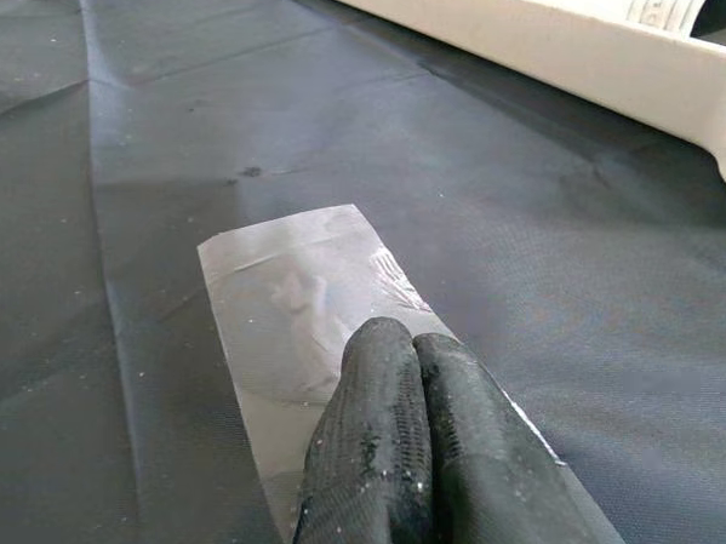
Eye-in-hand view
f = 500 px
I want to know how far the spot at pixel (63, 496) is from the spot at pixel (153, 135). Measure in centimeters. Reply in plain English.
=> Around 19.8 centimeters.
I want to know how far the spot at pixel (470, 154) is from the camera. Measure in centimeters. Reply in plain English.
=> The camera is 22.8 centimeters from the spot at pixel (470, 154).
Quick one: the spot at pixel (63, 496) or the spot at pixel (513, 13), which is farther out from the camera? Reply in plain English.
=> The spot at pixel (513, 13) lies farther out.
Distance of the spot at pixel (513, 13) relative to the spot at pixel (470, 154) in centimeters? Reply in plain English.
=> Looks like 8.0 centimeters.
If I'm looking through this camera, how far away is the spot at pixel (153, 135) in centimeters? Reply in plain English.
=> 27.5 centimeters.
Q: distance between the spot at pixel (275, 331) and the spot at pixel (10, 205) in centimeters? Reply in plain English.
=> Close to 18.6 centimeters.
